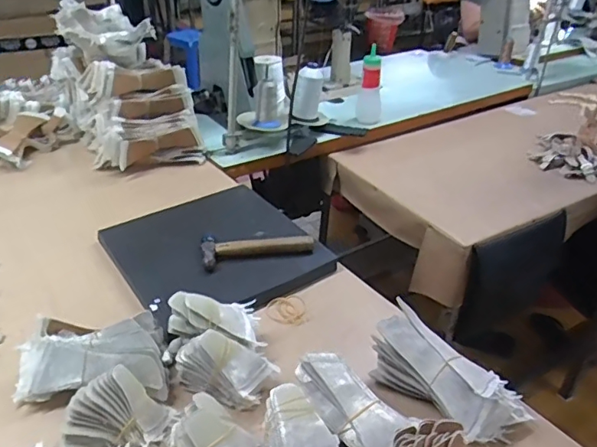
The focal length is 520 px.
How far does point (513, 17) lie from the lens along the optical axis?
1974 millimetres

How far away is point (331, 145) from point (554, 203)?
571mm

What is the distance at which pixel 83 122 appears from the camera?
1189 millimetres

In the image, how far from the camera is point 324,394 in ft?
1.961

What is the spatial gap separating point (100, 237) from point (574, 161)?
111.2 cm

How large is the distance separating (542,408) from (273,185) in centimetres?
105.7

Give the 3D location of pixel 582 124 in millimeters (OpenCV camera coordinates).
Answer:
(777, -271, 1424)

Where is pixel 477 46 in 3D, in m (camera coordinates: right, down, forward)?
(0.745, -0.736, 2.158)

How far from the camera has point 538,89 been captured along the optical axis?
1806 mm

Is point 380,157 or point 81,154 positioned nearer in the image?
point 81,154

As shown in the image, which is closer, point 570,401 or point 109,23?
point 109,23

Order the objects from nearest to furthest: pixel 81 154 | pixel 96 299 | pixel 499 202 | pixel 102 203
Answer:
pixel 96 299
pixel 102 203
pixel 81 154
pixel 499 202

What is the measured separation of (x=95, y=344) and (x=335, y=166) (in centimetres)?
78.1

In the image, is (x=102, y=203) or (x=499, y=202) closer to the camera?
(x=102, y=203)

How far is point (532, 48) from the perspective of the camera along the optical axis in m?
1.944

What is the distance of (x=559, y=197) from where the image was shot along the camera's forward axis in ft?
4.217

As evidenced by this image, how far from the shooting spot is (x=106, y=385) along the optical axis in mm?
568

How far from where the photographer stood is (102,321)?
0.752m

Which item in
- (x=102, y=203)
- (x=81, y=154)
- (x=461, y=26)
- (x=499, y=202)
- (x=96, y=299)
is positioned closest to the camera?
(x=96, y=299)

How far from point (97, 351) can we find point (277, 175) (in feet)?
2.818

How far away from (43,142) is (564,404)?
1.598 m

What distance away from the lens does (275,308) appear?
78.7cm

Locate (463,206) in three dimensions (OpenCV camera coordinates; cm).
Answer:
(42.2, -4.4, 132.9)
